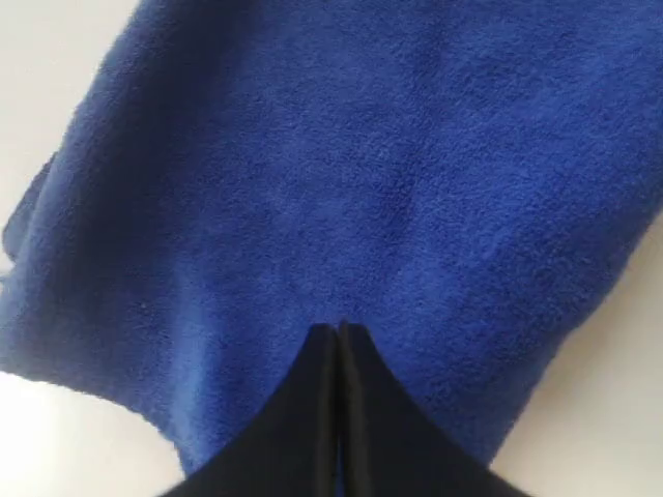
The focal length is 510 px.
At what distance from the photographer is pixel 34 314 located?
170 mm

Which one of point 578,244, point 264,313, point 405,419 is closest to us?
point 405,419

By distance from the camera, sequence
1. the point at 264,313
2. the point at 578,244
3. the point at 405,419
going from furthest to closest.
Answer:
the point at 264,313 → the point at 578,244 → the point at 405,419

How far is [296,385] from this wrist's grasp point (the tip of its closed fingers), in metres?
0.033

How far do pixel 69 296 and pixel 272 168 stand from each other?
81 mm

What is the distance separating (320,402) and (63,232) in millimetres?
124

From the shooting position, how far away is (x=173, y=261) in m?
0.178

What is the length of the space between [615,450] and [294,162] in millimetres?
125

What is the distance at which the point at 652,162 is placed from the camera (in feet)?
0.410

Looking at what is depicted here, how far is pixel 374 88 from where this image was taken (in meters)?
0.161

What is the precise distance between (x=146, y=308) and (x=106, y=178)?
0.152 ft

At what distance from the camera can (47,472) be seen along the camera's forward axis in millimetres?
186

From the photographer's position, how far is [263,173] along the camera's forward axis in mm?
171

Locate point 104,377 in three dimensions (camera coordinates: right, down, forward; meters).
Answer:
(-0.078, 0.053, 0.178)

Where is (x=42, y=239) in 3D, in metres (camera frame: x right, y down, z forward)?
(-0.094, 0.005, 0.168)

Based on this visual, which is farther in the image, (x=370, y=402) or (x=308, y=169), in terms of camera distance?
(x=308, y=169)

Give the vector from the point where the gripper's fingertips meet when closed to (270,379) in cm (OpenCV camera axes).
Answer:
(-2.0, 1.6, 3.8)

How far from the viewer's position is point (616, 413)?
142mm

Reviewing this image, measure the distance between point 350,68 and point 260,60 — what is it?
0.032 metres

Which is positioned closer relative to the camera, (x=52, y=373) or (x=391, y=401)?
(x=391, y=401)

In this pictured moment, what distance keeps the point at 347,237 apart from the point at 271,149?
0.132 feet

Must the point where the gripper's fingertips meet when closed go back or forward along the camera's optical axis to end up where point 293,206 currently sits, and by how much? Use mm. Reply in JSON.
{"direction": "forward", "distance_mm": 46}

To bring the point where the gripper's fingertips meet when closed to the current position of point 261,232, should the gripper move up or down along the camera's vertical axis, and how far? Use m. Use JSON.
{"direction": "up", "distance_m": 0.030}

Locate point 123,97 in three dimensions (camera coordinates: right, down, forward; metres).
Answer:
(-0.067, -0.041, 0.166)

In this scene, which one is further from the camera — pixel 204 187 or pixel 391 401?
pixel 204 187

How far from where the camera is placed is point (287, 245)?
0.543 ft

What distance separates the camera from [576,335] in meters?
0.146
